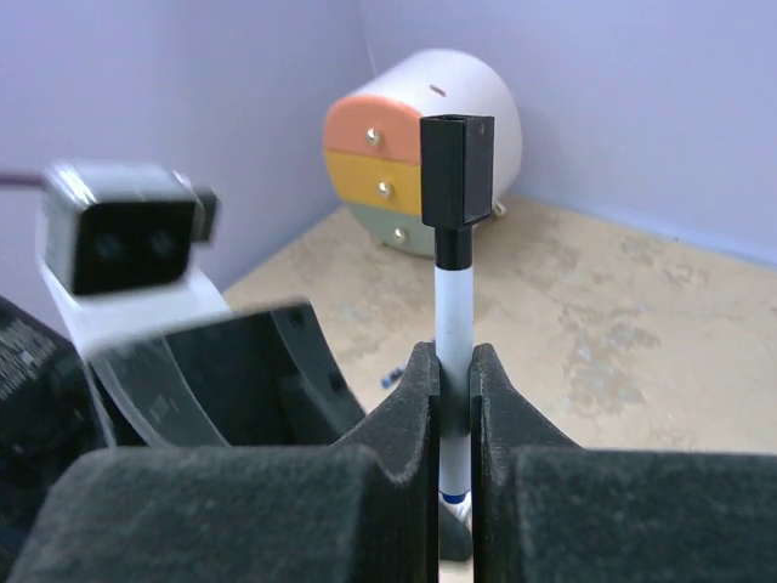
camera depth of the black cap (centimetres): 10.3
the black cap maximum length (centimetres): 2.2
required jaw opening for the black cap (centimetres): 1.5
